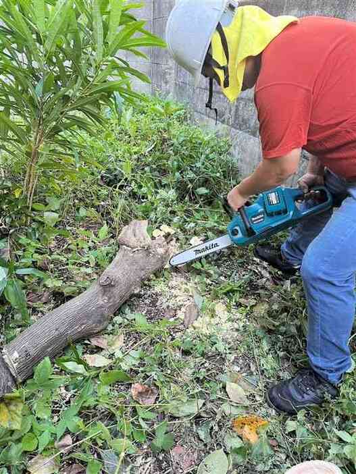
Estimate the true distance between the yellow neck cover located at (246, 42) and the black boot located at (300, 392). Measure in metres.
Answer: 1.29 m
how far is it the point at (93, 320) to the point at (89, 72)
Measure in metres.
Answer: 1.02 m
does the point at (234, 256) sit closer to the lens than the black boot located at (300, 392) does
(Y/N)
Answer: N
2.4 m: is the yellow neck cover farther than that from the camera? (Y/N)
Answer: N
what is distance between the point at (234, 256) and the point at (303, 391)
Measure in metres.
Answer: 0.93 m
